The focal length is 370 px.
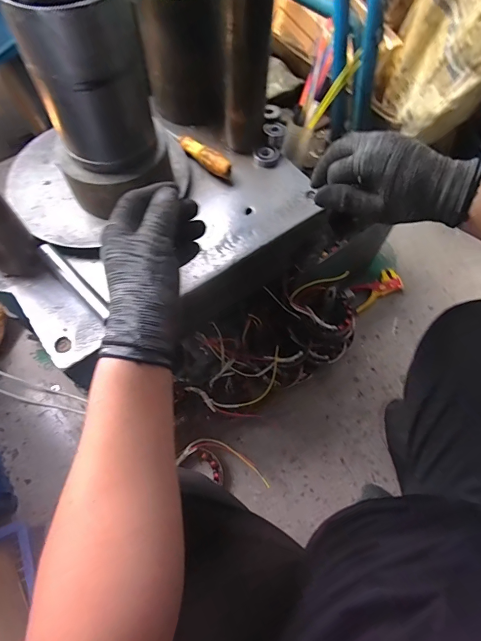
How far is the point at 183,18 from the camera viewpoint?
55.4 centimetres

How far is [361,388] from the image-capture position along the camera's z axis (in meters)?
0.918

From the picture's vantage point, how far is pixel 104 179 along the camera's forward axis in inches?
18.54

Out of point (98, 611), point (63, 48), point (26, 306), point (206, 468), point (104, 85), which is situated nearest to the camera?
point (98, 611)

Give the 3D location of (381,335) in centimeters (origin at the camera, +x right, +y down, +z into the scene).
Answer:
(37.6, 4.0, 99.1)

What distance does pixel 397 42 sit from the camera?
103.0cm

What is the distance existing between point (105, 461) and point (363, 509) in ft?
1.076

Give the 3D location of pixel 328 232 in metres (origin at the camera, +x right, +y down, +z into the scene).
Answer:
(0.178, -0.178, 0.756)

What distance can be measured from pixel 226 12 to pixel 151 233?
14.13 inches

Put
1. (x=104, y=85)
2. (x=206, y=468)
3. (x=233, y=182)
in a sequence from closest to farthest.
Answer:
1. (x=104, y=85)
2. (x=233, y=182)
3. (x=206, y=468)

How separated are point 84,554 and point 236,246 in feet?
1.353

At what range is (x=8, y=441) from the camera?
84.2 centimetres

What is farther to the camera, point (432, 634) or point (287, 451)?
point (287, 451)

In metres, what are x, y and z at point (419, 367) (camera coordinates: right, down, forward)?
(0.258, 0.068, 0.536)

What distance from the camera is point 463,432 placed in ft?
1.655

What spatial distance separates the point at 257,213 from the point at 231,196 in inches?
1.98

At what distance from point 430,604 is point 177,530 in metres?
0.199

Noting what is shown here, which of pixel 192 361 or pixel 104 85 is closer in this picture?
pixel 104 85

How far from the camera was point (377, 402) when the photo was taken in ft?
2.968

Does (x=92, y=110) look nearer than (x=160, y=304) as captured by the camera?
No

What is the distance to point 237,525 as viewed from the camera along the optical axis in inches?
15.60

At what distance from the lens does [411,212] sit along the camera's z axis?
1.247ft

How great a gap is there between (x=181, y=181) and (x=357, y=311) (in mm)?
619
